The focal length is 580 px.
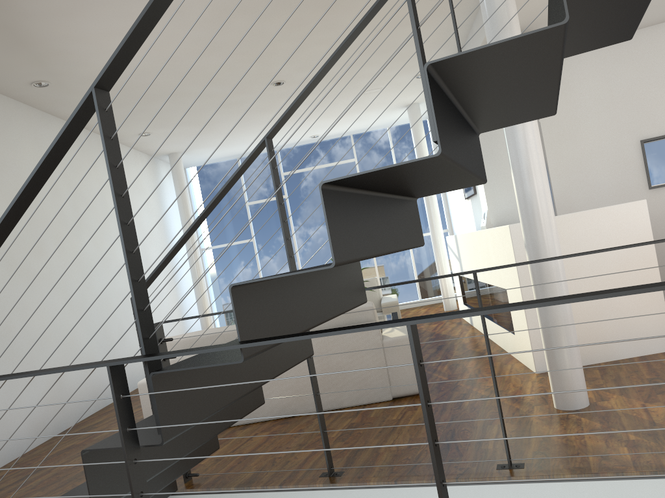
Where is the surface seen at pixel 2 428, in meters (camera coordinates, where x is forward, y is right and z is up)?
(3.43, -1.96, -0.98)

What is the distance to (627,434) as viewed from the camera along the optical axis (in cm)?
213

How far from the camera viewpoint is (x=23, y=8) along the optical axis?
2.96m

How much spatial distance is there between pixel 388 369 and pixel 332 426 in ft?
1.56

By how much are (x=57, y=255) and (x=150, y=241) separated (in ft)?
6.18

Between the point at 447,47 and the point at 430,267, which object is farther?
the point at 430,267

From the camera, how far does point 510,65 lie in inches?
45.4

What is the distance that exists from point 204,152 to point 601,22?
6033 mm

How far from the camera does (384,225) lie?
154cm

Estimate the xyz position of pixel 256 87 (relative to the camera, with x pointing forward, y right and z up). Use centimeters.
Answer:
(495, -65, 152)

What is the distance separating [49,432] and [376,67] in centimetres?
382

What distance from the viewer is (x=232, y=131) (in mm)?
6279

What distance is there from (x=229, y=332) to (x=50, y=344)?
1585mm

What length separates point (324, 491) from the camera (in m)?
2.20

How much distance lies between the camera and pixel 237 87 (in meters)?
4.84

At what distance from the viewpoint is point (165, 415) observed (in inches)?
52.5

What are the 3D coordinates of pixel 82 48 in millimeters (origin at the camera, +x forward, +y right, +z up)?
(3562, -1545, 1333)

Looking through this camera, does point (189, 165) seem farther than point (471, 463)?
Yes

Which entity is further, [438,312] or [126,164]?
[438,312]

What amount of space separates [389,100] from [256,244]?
8.94 ft

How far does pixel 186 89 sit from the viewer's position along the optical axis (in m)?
4.65

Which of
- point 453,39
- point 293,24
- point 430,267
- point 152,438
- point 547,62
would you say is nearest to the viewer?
point 547,62

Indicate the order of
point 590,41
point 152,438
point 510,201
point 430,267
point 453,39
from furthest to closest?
point 430,267
point 510,201
point 453,39
point 590,41
point 152,438
